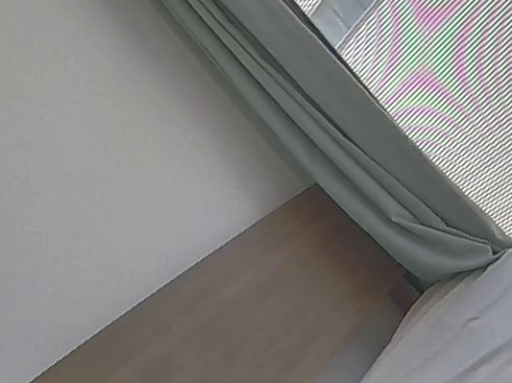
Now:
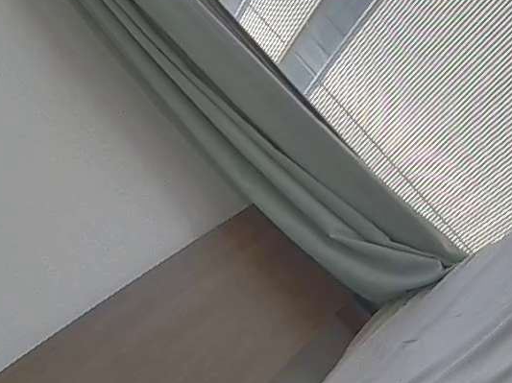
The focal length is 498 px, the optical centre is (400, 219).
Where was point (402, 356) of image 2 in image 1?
[469, 331]
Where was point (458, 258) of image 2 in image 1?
[508, 245]
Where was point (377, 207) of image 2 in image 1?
[434, 193]
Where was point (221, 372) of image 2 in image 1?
[289, 341]
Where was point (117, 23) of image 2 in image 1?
[185, 5]
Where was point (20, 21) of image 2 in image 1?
out of view
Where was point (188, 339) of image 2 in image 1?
[259, 309]
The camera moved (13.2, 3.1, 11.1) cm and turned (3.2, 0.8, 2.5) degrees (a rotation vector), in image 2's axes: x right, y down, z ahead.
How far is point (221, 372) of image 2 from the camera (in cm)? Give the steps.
Same point in image 1: (289, 341)
Lens distortion: too large to triangulate
Estimated depth ≈ 108.9 cm
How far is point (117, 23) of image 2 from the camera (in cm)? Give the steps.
Same point in image 1: (185, 5)
Lens distortion: too large to triangulate
Estimated depth ≈ 130.7 cm
